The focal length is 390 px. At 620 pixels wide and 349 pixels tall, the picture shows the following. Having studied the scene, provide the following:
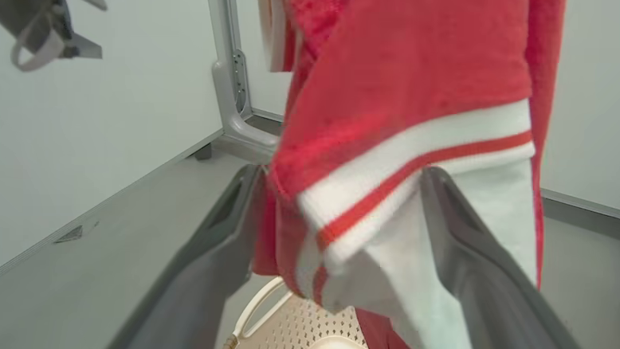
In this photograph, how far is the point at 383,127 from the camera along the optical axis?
11.4 centimetres

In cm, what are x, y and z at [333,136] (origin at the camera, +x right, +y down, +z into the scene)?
(0.7, -1.1, 11.1)

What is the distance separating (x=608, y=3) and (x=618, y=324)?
19.51 inches

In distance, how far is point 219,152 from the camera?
3.382 feet

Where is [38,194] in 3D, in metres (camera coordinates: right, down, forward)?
(-0.433, 0.031, 0.640)

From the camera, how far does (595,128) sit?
0.64 meters

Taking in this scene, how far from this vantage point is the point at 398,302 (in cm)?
12.3

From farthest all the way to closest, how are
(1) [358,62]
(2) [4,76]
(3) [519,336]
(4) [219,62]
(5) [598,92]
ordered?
(4) [219,62] > (5) [598,92] > (2) [4,76] > (1) [358,62] > (3) [519,336]

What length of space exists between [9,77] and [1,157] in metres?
0.12

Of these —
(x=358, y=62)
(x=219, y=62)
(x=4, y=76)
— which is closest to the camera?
(x=358, y=62)

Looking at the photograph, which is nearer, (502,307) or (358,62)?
(502,307)

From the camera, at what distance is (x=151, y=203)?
877 mm

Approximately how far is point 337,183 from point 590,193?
784mm

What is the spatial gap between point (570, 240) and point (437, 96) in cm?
79.4

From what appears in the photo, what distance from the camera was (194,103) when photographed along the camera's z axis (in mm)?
858

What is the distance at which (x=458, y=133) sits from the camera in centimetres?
12.1

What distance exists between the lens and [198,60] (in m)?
0.82

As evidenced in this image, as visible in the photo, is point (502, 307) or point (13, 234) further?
point (13, 234)

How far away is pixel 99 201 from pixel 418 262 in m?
0.74

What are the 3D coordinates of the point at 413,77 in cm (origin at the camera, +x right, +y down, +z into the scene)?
(3.1, -2.9, 11.3)

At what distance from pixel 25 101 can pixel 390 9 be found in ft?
2.12

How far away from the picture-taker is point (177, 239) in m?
0.78

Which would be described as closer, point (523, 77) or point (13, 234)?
point (523, 77)
